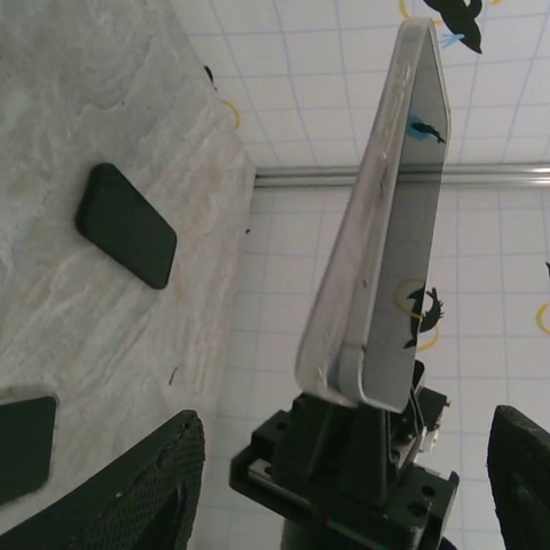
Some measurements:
**Question:** Estimate how far the phone at (116, 218) sits to the left or right of the gripper tips. Use cm. Number only. Positive means right.
**Answer:** -21.2

**Question:** What's the camera's distance to the phone at (116, 218)? Use cm. Number only.
**Answer:** 41.8

